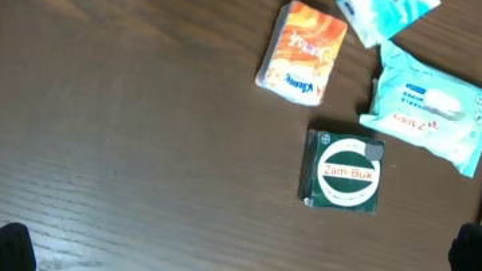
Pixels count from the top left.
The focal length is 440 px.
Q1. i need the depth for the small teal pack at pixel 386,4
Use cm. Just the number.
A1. 36.7

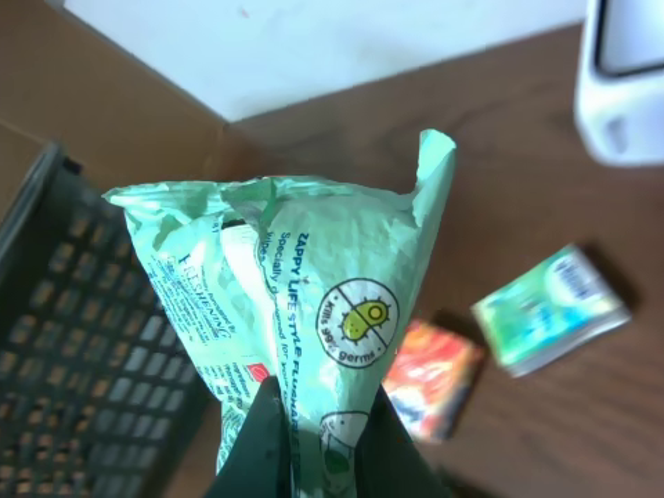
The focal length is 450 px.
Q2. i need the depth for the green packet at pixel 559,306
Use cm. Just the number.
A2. 26.7

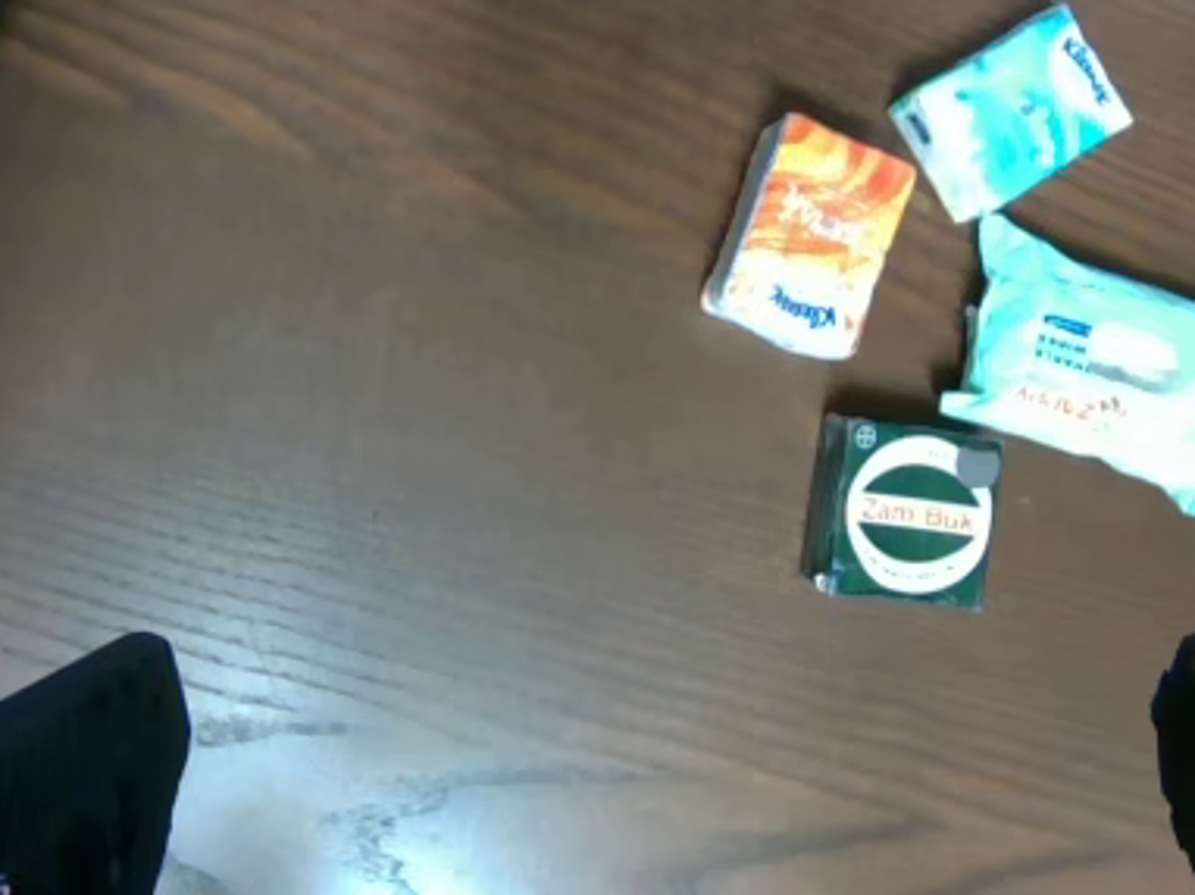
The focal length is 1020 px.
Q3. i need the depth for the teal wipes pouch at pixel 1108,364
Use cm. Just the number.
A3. 36.9

